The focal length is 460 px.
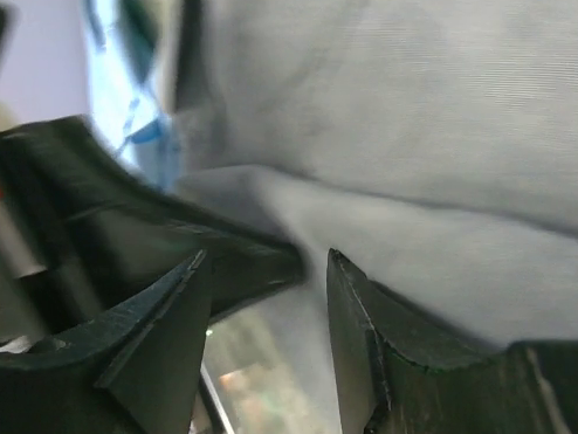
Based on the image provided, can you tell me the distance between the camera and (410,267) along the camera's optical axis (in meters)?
0.14

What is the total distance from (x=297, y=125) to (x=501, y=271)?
3.95 inches

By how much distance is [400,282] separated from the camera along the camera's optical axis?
0.14 metres

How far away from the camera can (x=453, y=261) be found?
12.5 cm

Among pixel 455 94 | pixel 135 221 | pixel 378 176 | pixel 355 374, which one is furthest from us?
pixel 135 221

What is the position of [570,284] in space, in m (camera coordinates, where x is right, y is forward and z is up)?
(0.061, 0.099, -0.015)

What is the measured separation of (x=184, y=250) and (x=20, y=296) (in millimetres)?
60

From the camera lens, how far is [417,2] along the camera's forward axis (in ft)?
0.39

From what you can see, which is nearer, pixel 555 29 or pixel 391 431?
pixel 391 431

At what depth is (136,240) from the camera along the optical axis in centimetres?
18.0

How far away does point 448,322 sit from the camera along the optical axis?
0.13 meters

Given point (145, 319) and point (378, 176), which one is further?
point (378, 176)

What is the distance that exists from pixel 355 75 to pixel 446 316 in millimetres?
79

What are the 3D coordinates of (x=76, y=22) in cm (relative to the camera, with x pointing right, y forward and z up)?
(-23.5, 49.6, 21.5)

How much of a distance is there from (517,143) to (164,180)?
0.25 meters

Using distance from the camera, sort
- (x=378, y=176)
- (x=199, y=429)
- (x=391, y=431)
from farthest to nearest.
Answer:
(x=199, y=429)
(x=378, y=176)
(x=391, y=431)

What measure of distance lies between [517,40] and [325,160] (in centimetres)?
8.5

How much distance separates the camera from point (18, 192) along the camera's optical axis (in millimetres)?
161

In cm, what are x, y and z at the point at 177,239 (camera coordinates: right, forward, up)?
(-4.4, 18.2, -0.9)

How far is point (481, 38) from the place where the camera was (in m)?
0.10

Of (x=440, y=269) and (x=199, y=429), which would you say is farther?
(x=199, y=429)

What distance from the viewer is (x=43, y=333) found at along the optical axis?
0.547 ft

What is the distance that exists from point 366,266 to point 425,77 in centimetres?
6.5
